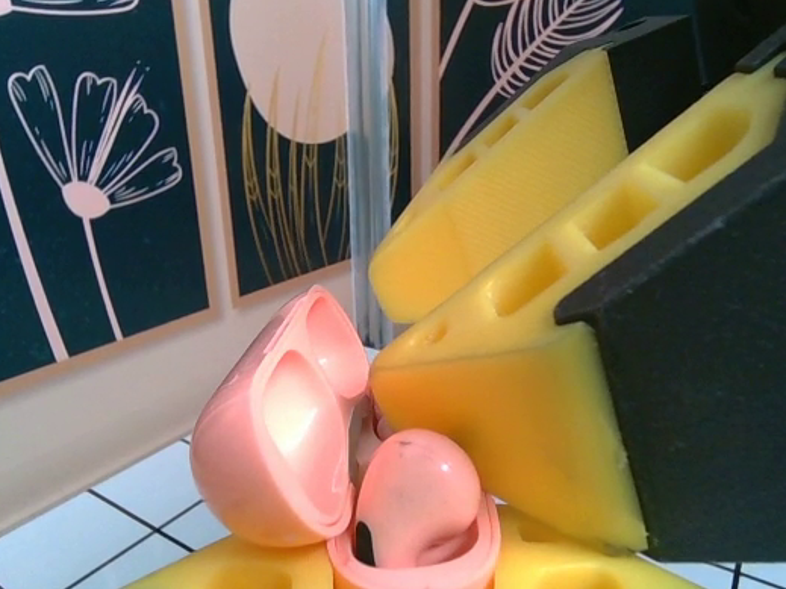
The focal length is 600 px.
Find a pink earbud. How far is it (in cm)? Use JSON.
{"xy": [418, 501], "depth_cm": 6.9}
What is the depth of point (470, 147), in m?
0.130
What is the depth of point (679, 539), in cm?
6.8
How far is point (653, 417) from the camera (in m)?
0.061
